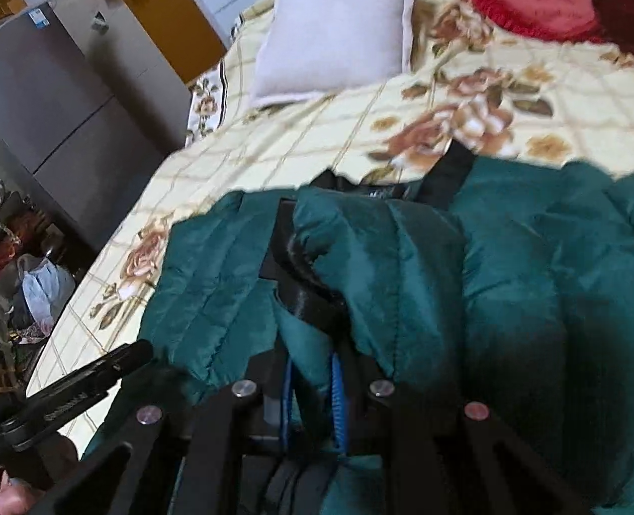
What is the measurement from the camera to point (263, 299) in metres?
0.209

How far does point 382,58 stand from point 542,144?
410mm

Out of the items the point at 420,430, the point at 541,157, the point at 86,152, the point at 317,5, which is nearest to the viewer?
the point at 420,430

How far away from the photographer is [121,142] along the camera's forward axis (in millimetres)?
1116

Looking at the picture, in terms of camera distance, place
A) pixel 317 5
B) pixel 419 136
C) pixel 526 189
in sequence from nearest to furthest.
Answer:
pixel 526 189 < pixel 419 136 < pixel 317 5

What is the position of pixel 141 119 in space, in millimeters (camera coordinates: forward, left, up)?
(1449, 1017, 799)

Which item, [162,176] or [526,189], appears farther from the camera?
[162,176]

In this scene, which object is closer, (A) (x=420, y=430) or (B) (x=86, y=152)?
(A) (x=420, y=430)

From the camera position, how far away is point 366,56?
1.723 feet

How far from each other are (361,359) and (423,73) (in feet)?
1.763

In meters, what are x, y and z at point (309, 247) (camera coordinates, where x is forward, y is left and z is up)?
(0.114, 0.003, 0.004)

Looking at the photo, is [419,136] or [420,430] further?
[419,136]

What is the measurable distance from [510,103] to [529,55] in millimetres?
330

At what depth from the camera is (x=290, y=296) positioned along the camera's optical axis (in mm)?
97

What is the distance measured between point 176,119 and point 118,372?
165.6cm

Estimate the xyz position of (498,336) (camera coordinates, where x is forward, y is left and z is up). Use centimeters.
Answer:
(11.8, -8.2, -3.6)

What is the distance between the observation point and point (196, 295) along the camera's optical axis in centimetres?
25.6

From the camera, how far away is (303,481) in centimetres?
14.0

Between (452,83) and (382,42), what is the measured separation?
211 mm

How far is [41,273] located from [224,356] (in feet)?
3.919

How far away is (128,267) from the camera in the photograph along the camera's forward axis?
0.495 meters

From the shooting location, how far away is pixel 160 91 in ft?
4.231

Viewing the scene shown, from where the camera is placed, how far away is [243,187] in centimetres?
46.1
